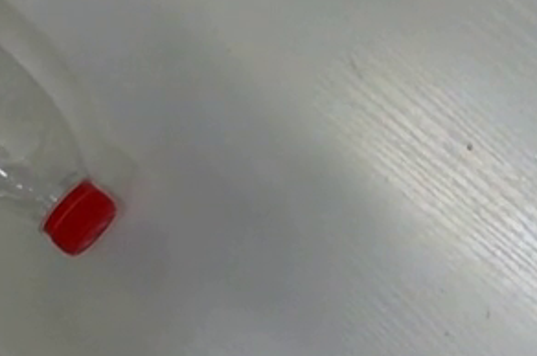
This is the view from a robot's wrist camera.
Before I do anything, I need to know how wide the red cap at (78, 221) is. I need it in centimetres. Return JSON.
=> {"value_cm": 3.1}
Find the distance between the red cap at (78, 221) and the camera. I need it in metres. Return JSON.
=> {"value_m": 0.317}
